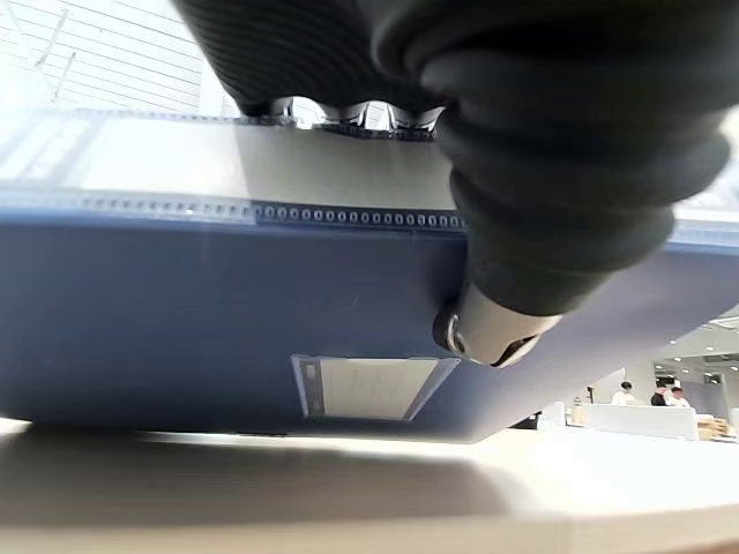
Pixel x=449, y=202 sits 0.093 m from the camera.
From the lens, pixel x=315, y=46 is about 0.072 m away.
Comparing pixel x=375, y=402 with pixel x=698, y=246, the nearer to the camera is pixel x=698, y=246.
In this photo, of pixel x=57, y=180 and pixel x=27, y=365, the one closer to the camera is pixel x=57, y=180.
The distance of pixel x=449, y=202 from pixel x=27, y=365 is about 0.170 m.
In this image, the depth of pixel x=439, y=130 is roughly 0.065 m.
